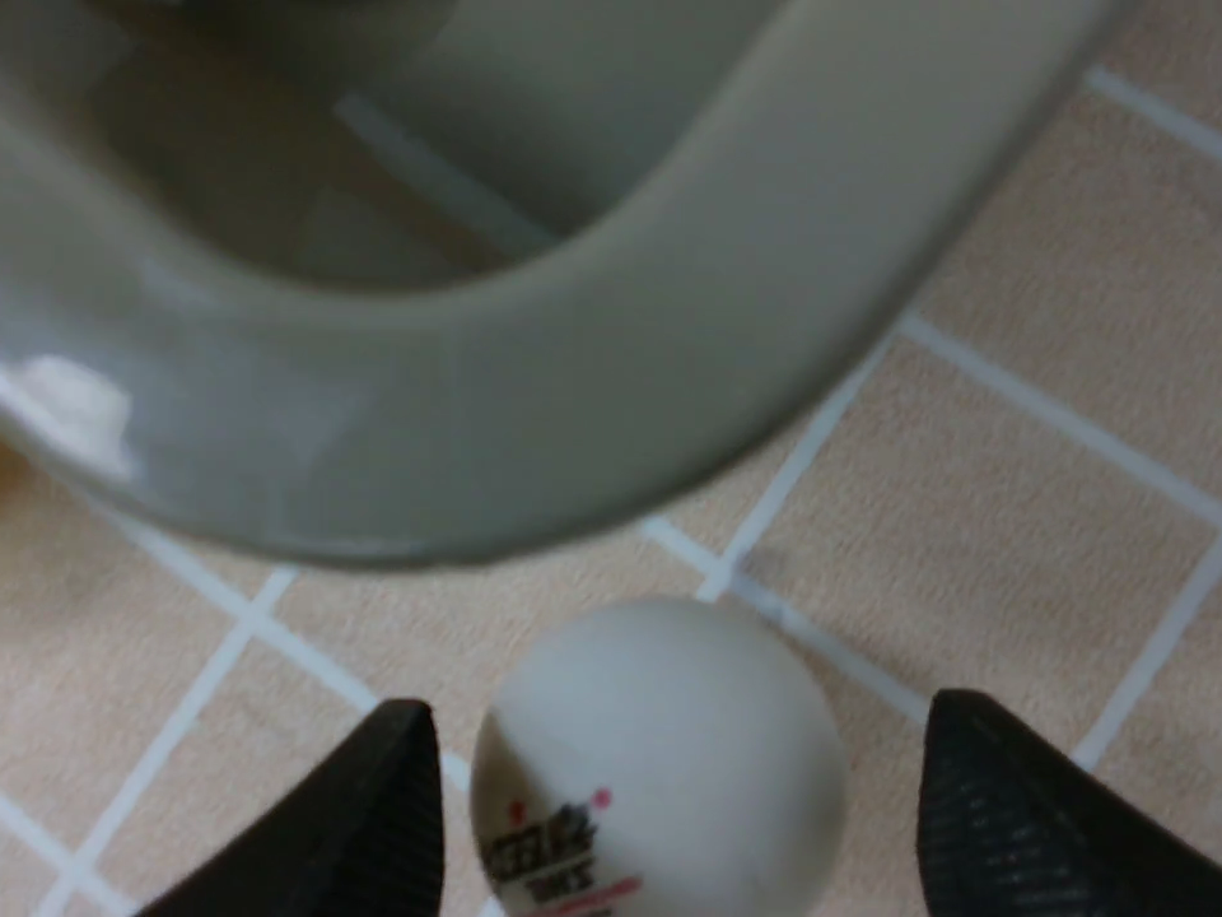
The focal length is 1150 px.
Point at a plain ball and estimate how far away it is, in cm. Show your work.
Location: (661, 753)
Edge pixels: (475, 757), (845, 757)
Size in pixels = 845 - 475 = 370 px
Physical size ≈ 3.6 cm
Distance from the camera = focal length · physical size / size in pixels = 1150 · 3.6 / 370 = 11.2 cm
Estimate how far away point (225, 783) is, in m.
0.149
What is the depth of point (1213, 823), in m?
0.136
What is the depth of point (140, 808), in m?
0.150
